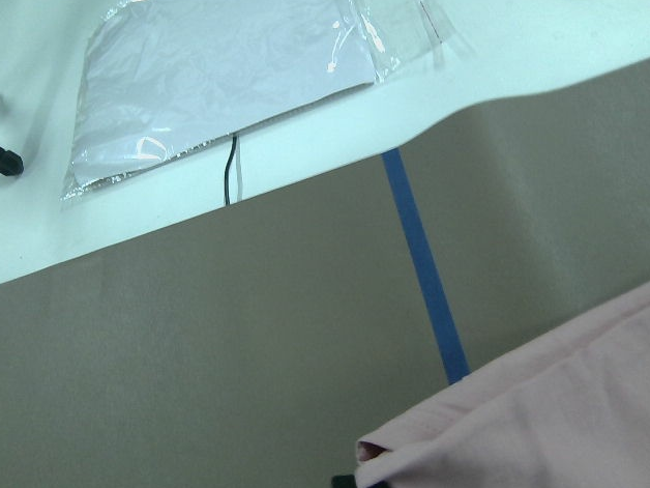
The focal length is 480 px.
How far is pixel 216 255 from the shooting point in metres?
0.285

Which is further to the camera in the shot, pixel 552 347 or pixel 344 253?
pixel 344 253

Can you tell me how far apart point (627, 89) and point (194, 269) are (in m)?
0.255

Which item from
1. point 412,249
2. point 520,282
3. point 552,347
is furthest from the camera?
point 412,249

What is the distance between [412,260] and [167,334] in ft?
0.468

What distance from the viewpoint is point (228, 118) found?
0.488 meters

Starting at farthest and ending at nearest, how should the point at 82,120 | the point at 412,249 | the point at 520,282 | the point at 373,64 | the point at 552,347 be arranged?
the point at 82,120
the point at 373,64
the point at 412,249
the point at 520,282
the point at 552,347

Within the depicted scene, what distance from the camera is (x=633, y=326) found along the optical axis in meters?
0.196

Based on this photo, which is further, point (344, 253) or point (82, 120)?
point (82, 120)

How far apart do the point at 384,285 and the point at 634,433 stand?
118mm

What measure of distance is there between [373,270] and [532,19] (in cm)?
31.9

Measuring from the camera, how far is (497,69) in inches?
16.23

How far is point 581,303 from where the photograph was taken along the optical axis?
20.9 cm

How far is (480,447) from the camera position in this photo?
0.183 meters

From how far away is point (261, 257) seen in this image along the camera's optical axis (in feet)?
0.898

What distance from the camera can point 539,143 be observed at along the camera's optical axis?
0.249 m

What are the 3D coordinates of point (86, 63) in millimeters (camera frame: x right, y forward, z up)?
(-307, 619, 232)

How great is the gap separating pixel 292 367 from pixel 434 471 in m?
0.085

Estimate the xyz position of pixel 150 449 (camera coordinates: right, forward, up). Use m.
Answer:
(-0.089, 0.243, -0.104)

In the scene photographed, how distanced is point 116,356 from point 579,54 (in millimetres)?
411

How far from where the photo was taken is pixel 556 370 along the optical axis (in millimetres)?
194

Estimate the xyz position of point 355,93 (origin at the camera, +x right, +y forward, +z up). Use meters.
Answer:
(0.029, 0.451, 0.140)
